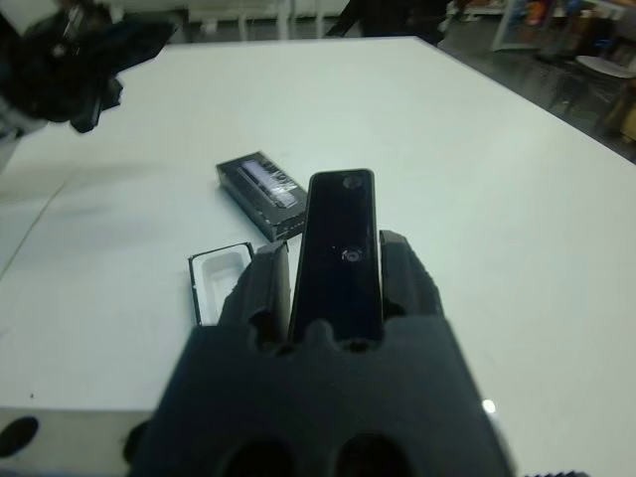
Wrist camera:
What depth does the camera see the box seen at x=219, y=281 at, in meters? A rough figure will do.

0.24

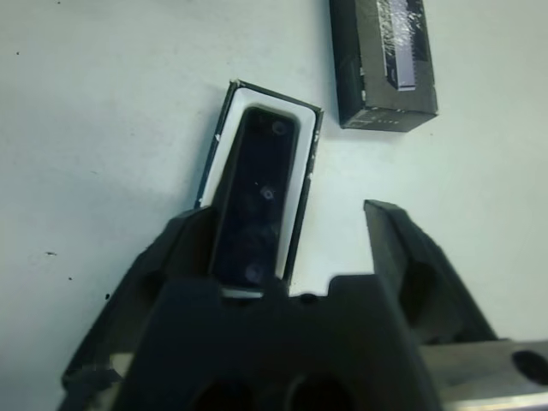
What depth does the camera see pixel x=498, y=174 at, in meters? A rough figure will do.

0.20

